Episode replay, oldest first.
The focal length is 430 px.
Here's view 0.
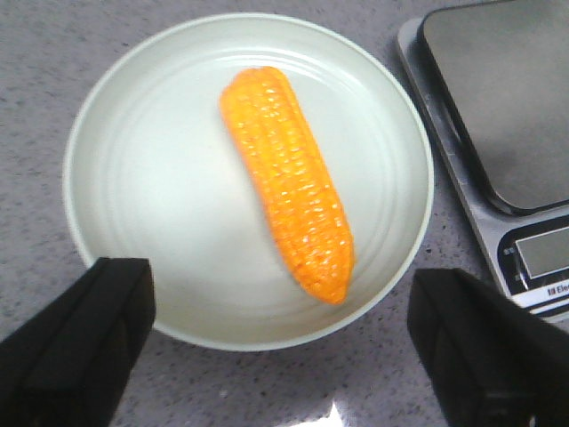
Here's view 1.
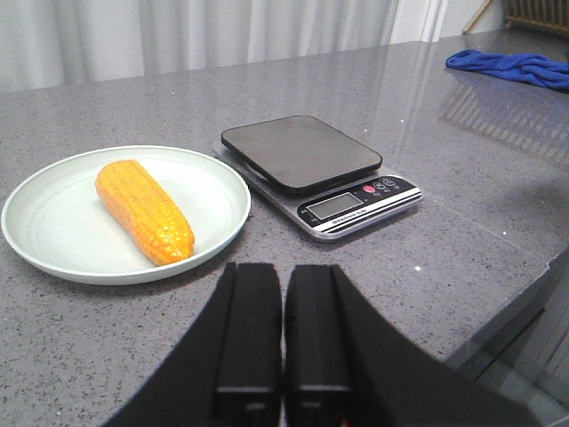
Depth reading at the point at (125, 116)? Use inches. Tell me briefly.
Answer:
Estimated at 23.3 in.
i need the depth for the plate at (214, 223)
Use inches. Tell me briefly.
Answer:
15.4 in, roughly.
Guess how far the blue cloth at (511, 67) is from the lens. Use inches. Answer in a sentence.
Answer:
I'd say 37.5 in.
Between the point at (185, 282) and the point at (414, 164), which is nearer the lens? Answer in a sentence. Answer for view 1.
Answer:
The point at (185, 282) is nearer.
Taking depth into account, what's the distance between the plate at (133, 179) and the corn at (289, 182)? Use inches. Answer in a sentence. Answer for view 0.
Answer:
My estimate is 3.6 in.
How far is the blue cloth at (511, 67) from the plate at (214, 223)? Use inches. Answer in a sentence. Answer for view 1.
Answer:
I'd say 33.2 in.
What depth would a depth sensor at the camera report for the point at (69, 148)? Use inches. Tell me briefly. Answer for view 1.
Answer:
Close to 19.8 in.
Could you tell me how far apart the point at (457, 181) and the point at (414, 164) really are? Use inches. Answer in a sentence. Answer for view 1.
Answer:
They're about 2.2 in apart.
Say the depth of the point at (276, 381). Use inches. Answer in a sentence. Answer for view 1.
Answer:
The depth is 2.9 in.
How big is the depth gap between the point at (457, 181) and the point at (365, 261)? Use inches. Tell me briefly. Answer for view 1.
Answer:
About 5.2 in.
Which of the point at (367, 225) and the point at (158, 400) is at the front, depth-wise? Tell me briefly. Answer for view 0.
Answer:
Looks like the point at (158, 400).
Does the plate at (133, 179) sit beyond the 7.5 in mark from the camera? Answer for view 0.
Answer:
yes
